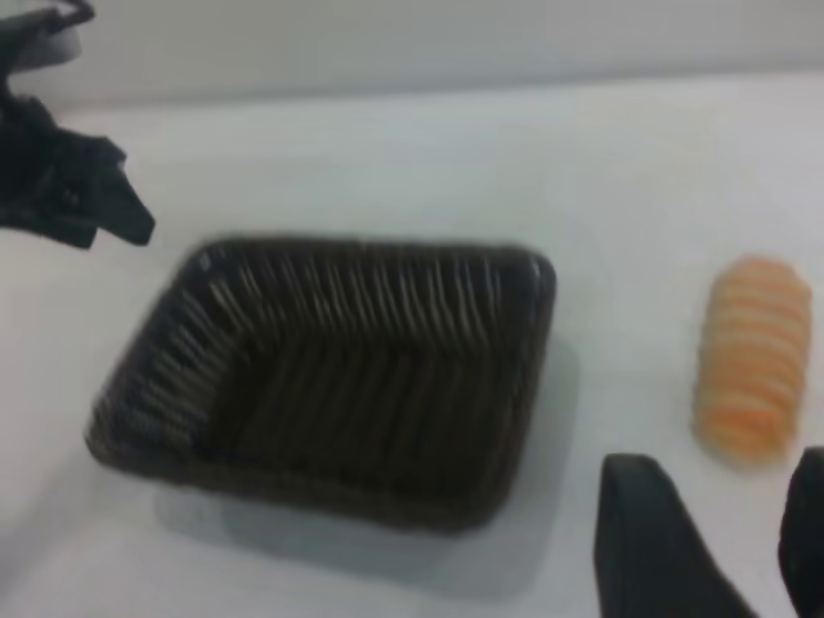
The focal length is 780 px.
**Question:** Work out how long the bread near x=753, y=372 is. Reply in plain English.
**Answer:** It measures roughly 143 mm.

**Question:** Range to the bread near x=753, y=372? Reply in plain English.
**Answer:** 474 mm.

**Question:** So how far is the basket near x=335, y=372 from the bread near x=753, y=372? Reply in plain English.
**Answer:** I'd say 298 mm.

